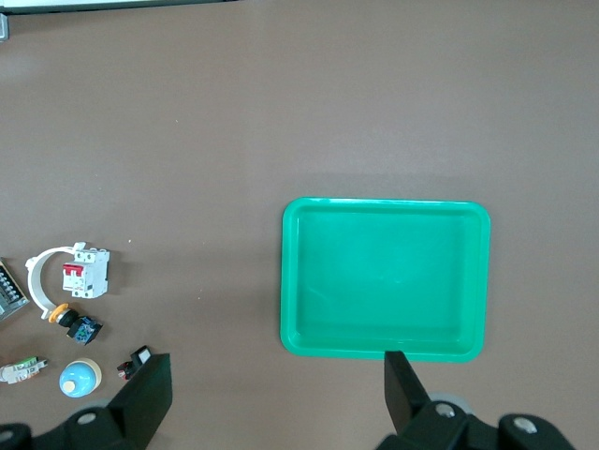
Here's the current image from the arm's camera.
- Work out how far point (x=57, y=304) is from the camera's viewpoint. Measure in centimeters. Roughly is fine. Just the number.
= 65
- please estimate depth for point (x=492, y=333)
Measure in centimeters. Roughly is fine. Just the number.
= 60
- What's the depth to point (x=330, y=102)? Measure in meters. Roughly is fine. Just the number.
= 0.60
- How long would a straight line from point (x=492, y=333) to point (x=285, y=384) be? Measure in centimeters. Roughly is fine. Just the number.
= 36
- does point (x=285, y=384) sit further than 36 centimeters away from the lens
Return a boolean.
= True
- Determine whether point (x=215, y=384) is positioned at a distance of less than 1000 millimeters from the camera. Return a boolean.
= True
